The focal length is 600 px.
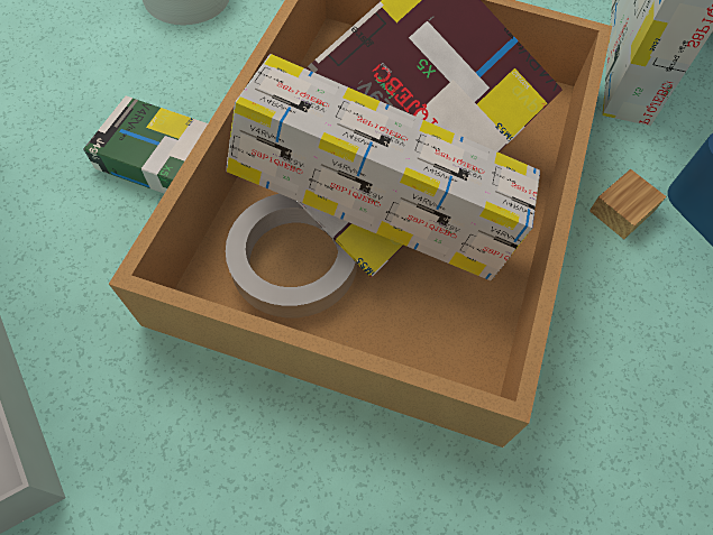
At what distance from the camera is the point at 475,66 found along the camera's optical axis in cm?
49.8

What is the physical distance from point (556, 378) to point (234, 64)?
1.453 ft

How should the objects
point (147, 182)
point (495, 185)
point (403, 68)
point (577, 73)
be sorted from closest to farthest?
point (495, 185), point (403, 68), point (147, 182), point (577, 73)

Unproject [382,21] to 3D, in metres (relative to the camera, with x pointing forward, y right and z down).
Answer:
(0.492, 0.021, -0.201)

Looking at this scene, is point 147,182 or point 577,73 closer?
point 147,182

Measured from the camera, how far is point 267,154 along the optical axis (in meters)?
0.435

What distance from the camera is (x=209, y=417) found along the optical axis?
0.459m

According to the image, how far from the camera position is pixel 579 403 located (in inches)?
18.37

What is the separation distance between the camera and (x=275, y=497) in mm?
433

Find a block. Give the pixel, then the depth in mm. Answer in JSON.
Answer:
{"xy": [627, 203], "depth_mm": 529}

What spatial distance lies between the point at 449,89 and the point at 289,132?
6.17 inches

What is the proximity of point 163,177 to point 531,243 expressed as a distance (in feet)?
1.073

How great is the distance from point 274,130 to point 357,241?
0.368 feet

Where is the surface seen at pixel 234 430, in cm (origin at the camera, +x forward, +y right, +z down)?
(45.5, -9.1, 12.1)

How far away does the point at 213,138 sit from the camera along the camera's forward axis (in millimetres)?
490

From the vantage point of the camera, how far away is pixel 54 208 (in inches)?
21.47

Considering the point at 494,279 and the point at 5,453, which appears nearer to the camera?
the point at 5,453

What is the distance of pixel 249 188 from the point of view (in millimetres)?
555
